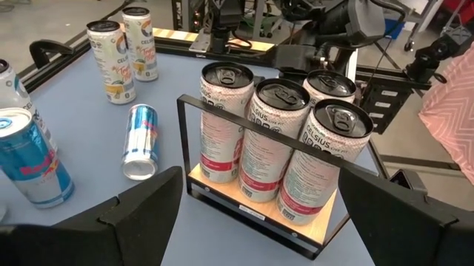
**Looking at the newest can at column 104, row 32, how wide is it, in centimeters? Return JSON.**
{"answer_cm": 5.4}

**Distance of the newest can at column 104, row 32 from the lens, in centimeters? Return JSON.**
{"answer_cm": 40.1}

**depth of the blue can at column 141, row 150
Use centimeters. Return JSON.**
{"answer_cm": 35.6}

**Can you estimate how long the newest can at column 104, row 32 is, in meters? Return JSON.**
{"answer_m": 0.157}

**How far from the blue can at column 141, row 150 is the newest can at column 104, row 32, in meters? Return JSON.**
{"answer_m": 0.217}

